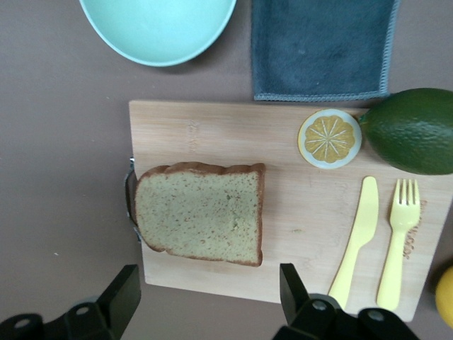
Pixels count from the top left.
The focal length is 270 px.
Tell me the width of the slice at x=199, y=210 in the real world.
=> 5.4 in.
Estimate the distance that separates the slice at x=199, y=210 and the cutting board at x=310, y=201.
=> 4.7 in.
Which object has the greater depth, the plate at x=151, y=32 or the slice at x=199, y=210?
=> The slice.
